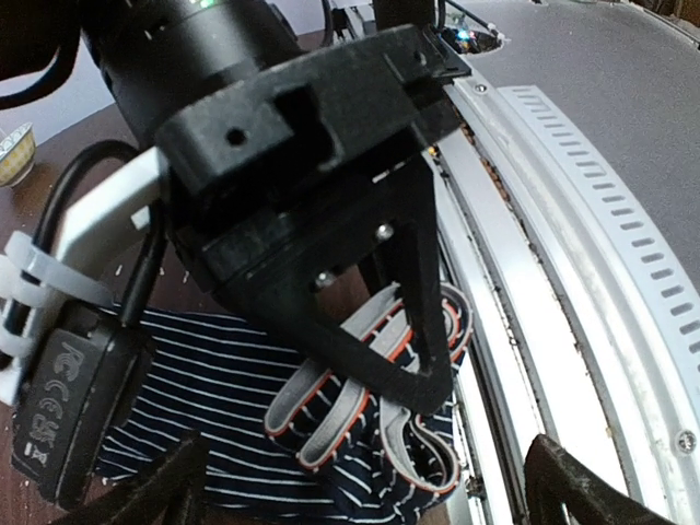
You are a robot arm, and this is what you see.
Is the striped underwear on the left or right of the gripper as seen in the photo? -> left
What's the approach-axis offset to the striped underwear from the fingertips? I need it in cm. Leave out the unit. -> 1.0
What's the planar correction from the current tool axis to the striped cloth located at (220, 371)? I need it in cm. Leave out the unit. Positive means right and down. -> -7.0, 2.6
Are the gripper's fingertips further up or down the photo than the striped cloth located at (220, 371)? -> down
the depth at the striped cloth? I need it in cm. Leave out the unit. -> 16.5
